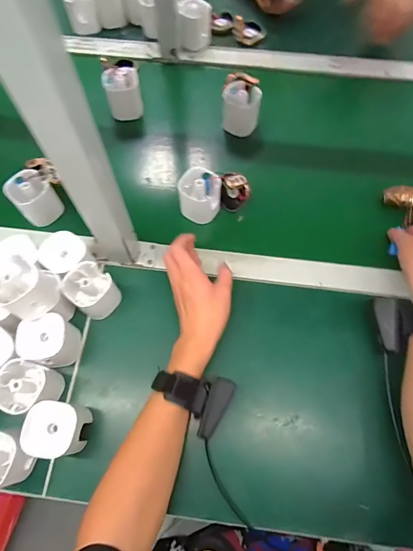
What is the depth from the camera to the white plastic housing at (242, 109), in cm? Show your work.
Opposite edges: (241, 81), (241, 138)
True size parallel to the image plane ≈ 9.5 cm
Apparent size = 138 − 81 = 57 px
Focal length ≈ 350 px
Distance from the camera = focal length × true size / apparent size = 350 × 9.5 / 57 = 58.3 cm
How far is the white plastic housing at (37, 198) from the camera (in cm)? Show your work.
Opposite edges: (14, 174), (55, 221)
True size parallel to the image plane ≈ 9.1 cm
Apparent size = √((55 − 14)² + (221 − 174)²) = 62 px
Distance from the camera = focal length × true size / apparent size = 350 × 9.1 / 62 = 51.4 cm
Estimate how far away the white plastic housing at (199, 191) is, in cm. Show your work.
Opposite edges: (199, 165), (199, 224)
True size parallel to the image plane ≈ 8.5 cm
Apparent size = 224 − 165 = 59 px
Distance from the camera = focal length × true size / apparent size = 350 × 8.5 / 59 = 50.4 cm
